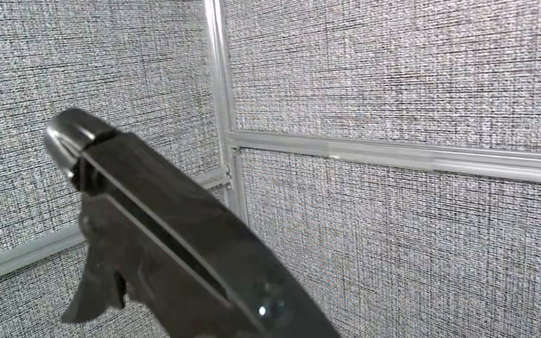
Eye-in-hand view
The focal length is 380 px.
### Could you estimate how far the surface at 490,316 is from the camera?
About 0.647 meters.

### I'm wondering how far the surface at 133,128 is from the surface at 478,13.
About 0.629 meters.

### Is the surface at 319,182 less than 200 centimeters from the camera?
Yes.

